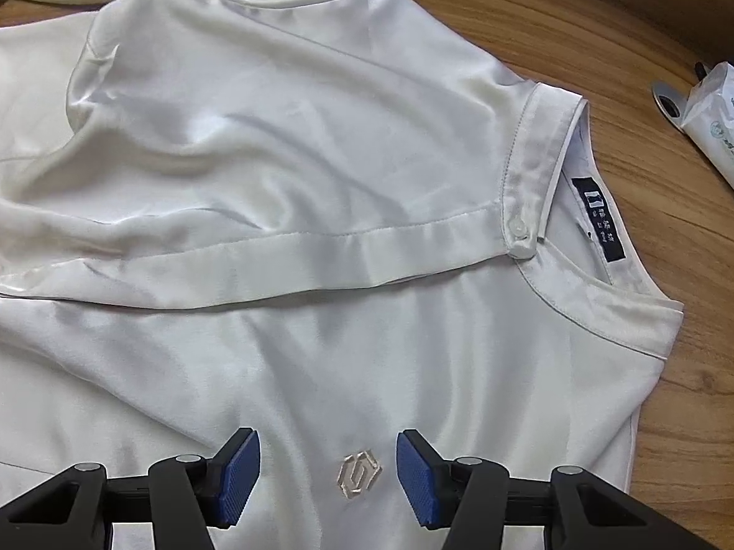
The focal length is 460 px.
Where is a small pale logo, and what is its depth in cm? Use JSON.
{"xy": [358, 468], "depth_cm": 21.0}
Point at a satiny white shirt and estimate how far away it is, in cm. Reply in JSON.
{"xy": [245, 191], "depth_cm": 23.3}
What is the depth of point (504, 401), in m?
0.224
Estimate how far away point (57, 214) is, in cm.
21.9
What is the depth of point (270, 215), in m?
0.230
